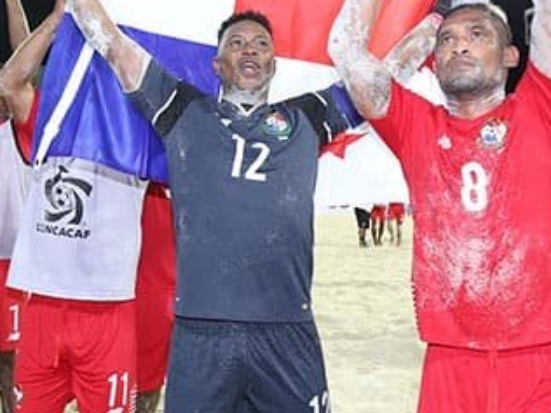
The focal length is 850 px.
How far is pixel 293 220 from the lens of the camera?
3233 millimetres

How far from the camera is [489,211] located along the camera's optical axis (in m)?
3.00

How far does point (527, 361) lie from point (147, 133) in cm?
195

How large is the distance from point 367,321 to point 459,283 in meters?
6.67

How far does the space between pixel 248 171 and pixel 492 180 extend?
2.89ft

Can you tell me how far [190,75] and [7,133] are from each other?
1536mm

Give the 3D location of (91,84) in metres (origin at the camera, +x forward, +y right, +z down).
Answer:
(3.94, -0.87, -0.57)

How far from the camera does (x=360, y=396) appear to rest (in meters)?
6.75

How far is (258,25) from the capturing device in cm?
349

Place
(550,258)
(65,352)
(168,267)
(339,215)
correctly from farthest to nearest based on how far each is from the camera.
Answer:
(339,215), (168,267), (65,352), (550,258)

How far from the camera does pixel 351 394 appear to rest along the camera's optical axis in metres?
6.78

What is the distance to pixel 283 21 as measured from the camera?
4356mm

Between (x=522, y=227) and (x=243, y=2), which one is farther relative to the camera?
(x=243, y=2)

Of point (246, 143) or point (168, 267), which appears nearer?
point (246, 143)

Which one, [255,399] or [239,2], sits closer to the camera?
[255,399]

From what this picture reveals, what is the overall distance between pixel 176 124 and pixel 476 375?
1.43m

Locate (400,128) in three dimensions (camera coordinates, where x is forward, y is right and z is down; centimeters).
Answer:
(319, 46, -29)

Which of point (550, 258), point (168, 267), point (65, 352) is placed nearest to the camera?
point (550, 258)

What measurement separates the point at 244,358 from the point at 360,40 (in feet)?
4.06

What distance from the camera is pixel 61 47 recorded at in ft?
13.0

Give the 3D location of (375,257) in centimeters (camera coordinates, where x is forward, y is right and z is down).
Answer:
(1589, 182, 92)

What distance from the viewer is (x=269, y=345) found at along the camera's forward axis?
10.3ft

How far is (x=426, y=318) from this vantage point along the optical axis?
3.05 metres
